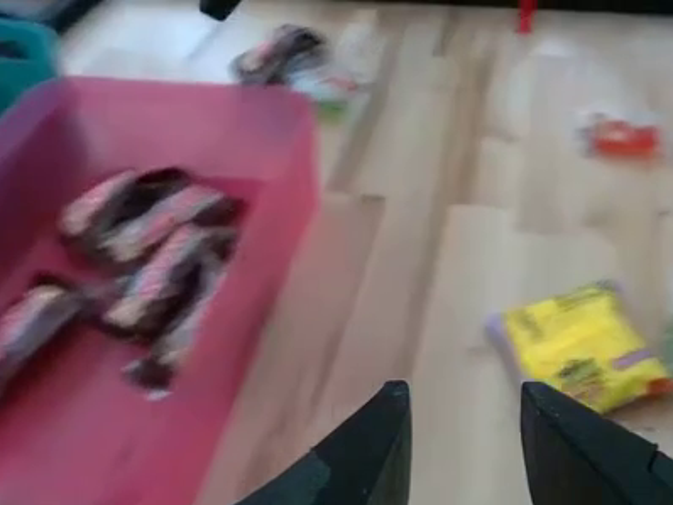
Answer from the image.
Carrying the pink bin @ (80, 448) to the yellow packet @ (572, 345) means a horizontal move to the right in the frame.
The way the pink bin @ (80, 448) must go, vertically in the frame, to land at the yellow packet @ (572, 345) is up.
